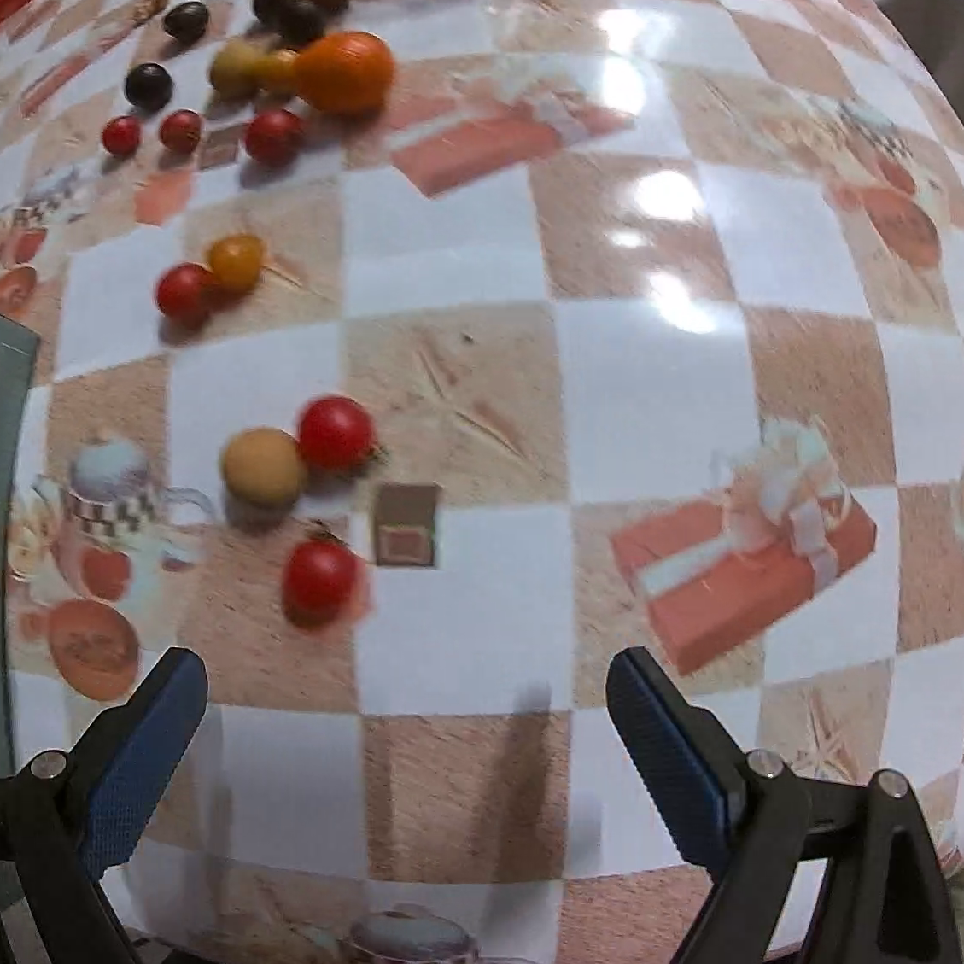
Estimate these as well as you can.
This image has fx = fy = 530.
the tomato z distance from camera (cm): 15
width (the tomato) (cm): 2
range to the checkered table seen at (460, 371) (cm): 16
